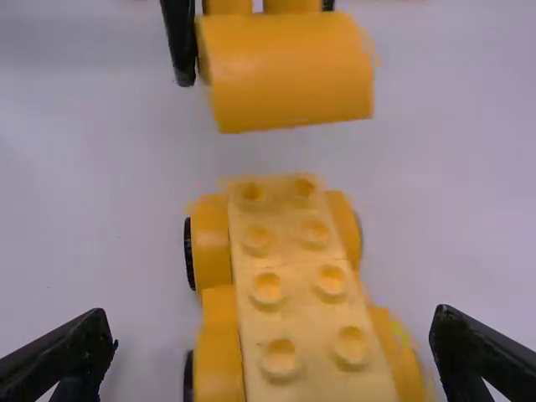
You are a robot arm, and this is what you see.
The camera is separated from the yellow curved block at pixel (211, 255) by 9.2 cm.
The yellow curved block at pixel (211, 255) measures 1.0 cm across.
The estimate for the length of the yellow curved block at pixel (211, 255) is 2.9 cm.
